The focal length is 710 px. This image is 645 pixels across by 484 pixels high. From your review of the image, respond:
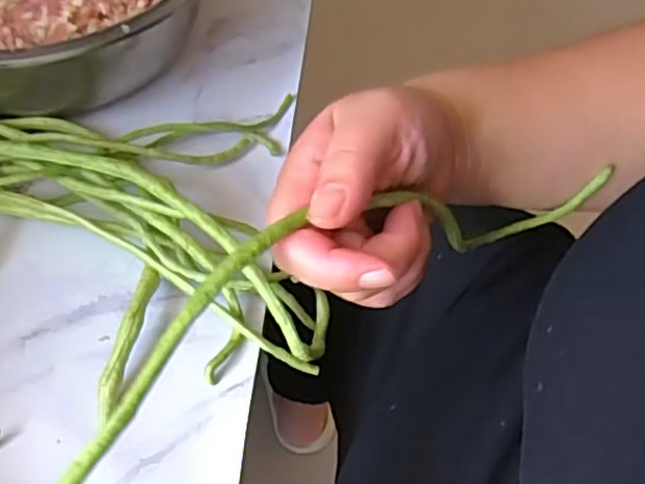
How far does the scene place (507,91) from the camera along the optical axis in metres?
0.34

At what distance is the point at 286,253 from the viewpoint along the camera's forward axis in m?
0.25

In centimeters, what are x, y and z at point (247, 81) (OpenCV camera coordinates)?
(-6.1, -12.4, 57.0)

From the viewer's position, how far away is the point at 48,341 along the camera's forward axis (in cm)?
43.0

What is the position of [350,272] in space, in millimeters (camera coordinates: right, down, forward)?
(9, 12, 242)

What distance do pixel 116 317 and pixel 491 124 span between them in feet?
0.84

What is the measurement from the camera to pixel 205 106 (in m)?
0.55

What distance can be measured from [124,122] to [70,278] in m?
0.14

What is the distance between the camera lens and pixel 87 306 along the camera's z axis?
44.4cm

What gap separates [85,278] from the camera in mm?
454

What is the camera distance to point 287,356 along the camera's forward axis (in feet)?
1.43

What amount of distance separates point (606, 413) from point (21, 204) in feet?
1.27

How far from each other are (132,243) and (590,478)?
0.33m

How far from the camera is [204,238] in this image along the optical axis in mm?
446

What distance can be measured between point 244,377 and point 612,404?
0.26 meters

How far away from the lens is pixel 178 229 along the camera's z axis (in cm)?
44.5

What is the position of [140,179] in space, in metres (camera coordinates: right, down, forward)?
(-0.116, -0.038, 0.446)

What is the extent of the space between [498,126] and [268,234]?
0.454ft
